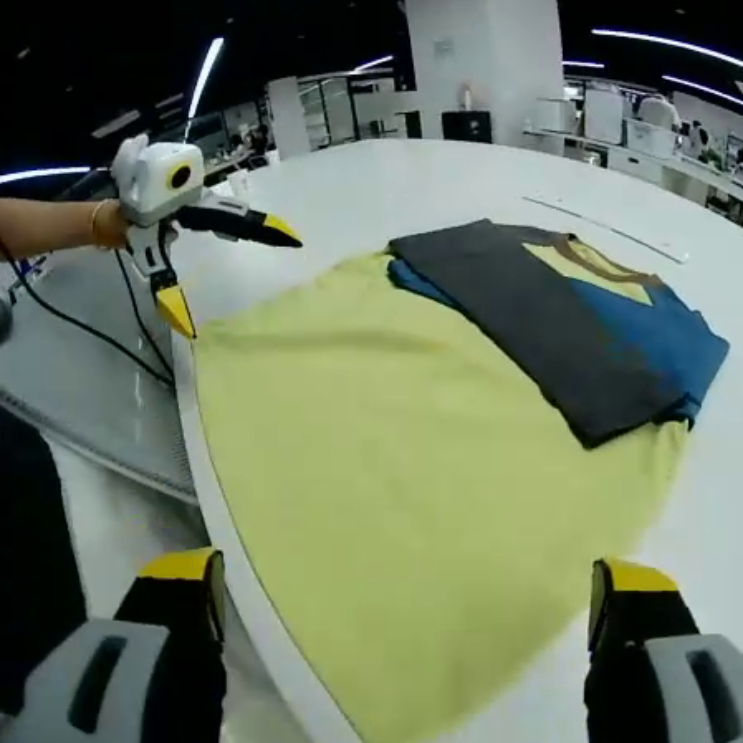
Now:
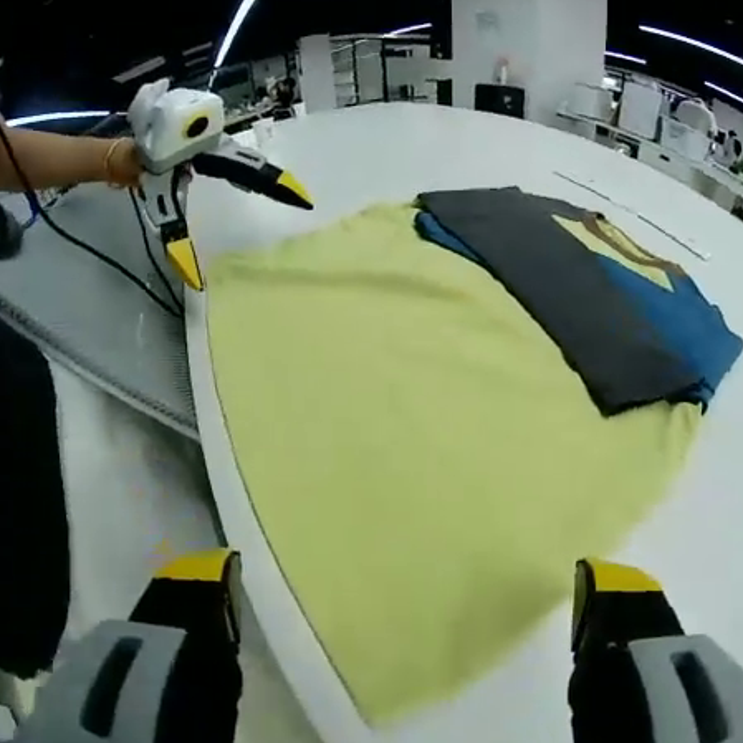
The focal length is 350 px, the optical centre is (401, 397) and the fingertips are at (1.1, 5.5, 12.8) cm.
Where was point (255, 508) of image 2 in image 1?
[254, 567]
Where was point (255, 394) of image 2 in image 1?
[246, 459]
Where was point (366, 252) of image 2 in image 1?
[341, 308]
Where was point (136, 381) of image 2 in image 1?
[135, 455]
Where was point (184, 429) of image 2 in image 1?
[184, 496]
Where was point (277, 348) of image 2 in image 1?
[263, 413]
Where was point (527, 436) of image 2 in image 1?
[509, 478]
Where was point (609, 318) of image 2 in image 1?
[587, 345]
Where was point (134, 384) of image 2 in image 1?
[134, 459]
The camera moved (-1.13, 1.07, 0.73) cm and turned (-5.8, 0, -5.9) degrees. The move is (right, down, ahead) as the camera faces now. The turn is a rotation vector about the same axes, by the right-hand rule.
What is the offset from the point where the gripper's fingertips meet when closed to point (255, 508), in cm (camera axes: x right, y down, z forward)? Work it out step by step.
In image 1: (254, 567)
Lens distortion: too large to triangulate
Depth by eye ~ 15.2 cm
Right of the camera ~ -7.0 cm
Down from the camera ~ 5.3 cm
Offset = (right, down, depth) - fingertips = (-7.0, 5.3, 15.2) - (1.1, 5.5, 12.8) = (-8.1, -0.2, 2.4) cm
Is that point where the fingertips would close? no
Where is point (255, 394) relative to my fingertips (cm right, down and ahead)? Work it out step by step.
In image 1: (246, 459)
Lens distortion: too large to triangulate
Depth by eye ~ 19.2 cm
Right of the camera ~ -8.5 cm
Down from the camera ~ -0.2 cm
Offset = (right, down, depth) - fingertips = (-8.5, -0.2, 19.2) - (1.1, 5.5, 12.8) = (-9.6, -5.7, 6.4) cm
Is that point where the fingertips would close? no
